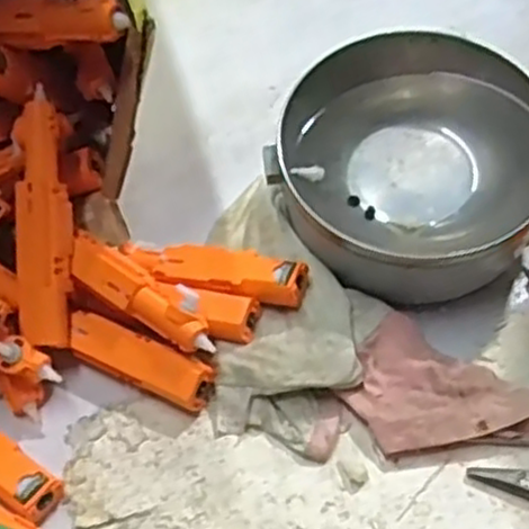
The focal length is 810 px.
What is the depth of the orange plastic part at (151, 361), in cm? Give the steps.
Opposite edges: (70, 320), (209, 386)
True span ≈ 7.9 cm
Span in pixels = √((209 − 70)² + (386 − 320)²) = 154 px
Depth = focal length × true span ÷ span in pixels = 810 × 7.9 ÷ 154 = 41.6 cm
